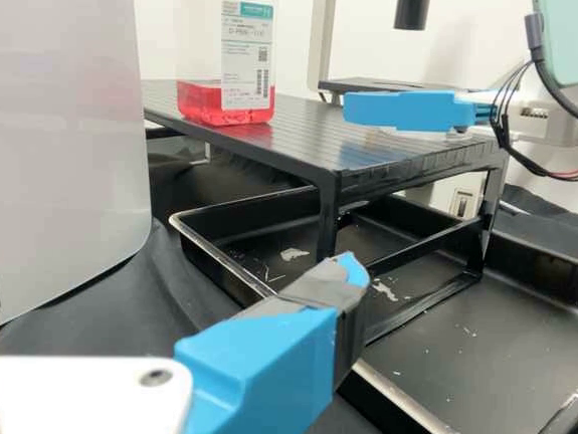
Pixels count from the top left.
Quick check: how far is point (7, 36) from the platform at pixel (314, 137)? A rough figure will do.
22 cm
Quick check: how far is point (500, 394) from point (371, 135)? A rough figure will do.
22 cm
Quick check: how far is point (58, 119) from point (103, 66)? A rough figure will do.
6 cm
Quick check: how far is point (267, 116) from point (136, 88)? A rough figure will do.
12 cm
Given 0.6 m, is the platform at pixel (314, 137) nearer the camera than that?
yep
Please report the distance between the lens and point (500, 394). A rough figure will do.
32 cm
